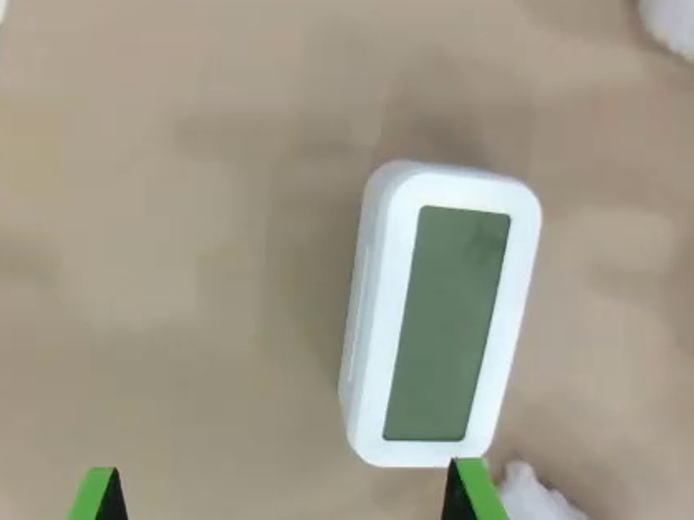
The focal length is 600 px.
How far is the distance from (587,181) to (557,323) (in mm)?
78

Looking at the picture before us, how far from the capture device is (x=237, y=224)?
0.275m

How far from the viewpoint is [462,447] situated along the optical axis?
272 millimetres

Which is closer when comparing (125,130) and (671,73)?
(125,130)

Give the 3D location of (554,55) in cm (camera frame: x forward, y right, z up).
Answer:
(27.5, 10.3, 10.1)

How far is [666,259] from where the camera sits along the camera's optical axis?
31.5cm

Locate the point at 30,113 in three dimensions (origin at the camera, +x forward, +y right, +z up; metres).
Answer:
(0.246, -0.143, 0.070)

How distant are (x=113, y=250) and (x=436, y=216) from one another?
148mm

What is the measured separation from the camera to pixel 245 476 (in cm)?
31.2

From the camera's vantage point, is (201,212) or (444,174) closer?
(444,174)

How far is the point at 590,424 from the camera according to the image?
33.8cm

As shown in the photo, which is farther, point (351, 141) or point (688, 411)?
point (688, 411)

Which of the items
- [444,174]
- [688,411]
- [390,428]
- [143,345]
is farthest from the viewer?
[688,411]

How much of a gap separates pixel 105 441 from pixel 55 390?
0.039 meters

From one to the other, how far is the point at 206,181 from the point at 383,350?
0.359 feet

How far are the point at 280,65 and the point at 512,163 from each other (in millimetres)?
119

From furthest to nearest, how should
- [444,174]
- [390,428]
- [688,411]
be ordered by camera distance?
[688,411] → [390,428] → [444,174]

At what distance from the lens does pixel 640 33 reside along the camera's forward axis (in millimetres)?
278

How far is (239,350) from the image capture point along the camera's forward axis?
0.958 feet

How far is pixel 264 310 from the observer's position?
28.8 cm

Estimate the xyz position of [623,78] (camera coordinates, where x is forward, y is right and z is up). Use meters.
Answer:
(0.283, 0.145, 0.095)

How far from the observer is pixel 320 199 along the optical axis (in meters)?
0.278

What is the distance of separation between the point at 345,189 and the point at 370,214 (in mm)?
23
